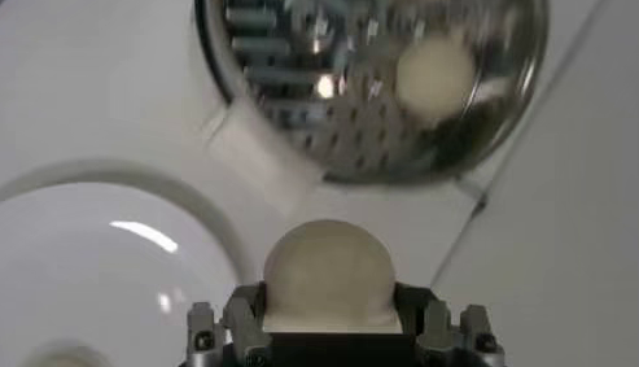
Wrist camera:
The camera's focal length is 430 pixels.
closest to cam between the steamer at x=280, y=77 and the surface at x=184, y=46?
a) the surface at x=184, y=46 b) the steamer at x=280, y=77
b
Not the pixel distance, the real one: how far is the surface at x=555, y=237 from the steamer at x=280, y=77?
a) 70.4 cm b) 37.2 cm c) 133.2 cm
b
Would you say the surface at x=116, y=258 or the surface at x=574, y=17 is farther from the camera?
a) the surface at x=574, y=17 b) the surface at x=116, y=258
a
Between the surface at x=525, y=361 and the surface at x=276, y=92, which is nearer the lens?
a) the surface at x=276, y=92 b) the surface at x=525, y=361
a
